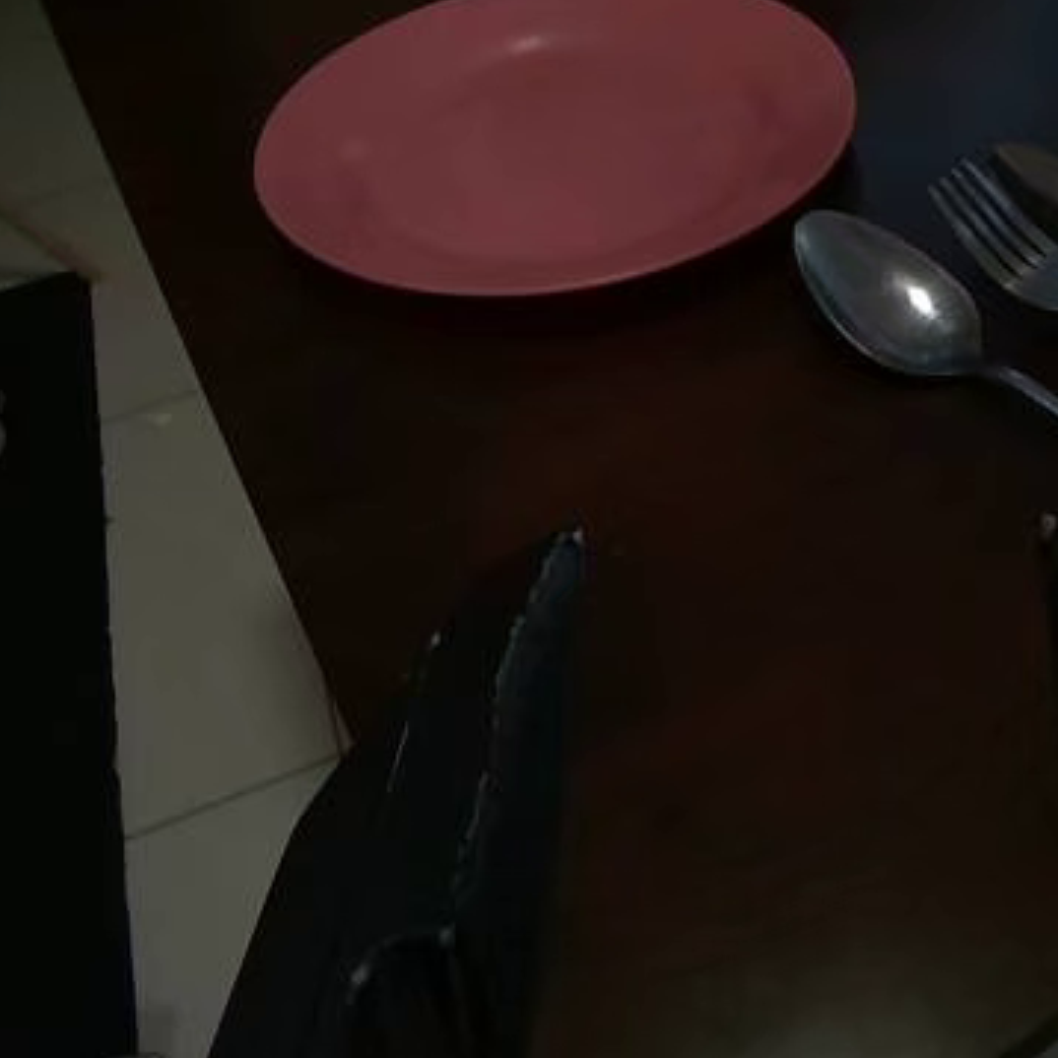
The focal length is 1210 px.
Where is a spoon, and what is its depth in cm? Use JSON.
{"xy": [891, 302], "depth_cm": 34.0}
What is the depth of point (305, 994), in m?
0.062
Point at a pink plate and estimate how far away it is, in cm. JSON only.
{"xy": [562, 131], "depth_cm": 44.5}
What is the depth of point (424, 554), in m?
0.307
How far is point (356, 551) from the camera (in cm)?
31.1
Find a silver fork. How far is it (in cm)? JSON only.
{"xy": [997, 234], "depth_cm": 38.1}
